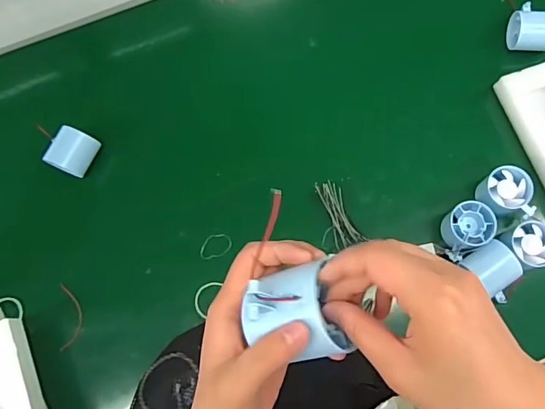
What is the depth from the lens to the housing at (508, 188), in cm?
57.8
